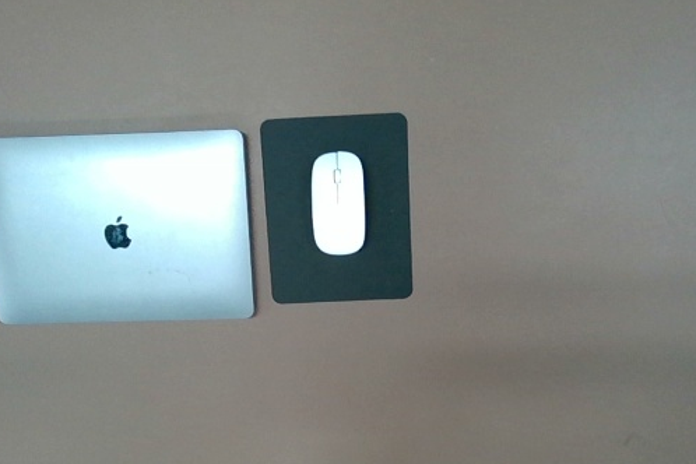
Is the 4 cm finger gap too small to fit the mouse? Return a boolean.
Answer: true
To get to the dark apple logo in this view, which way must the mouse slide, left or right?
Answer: left
